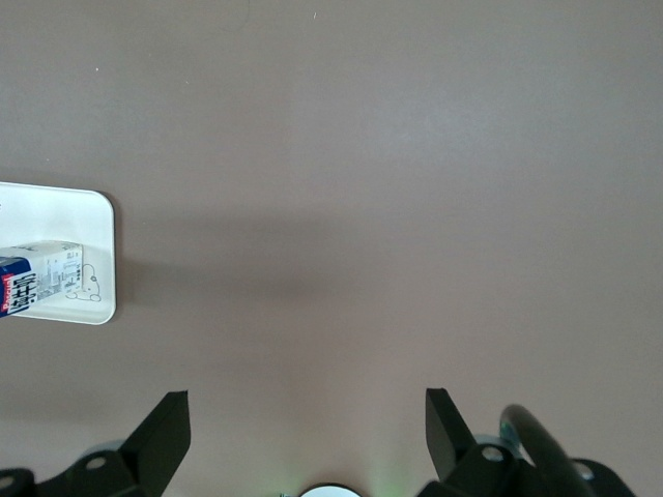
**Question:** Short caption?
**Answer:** Printed carton on a white tray

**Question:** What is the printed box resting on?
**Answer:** A white tray

**Question:** depth of the surface at (636, 79)
(in mm) Leave out the unit.
**Answer:** 539

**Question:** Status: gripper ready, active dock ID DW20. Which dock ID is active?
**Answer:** The active dock ID is DW20.

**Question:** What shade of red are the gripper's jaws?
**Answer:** The gripper's jaws are black, not red.

**Question:** Can you tell how far the tray at pixel (52, 212) is from the camera in mm? Leave out the unit.
**Answer:** 628

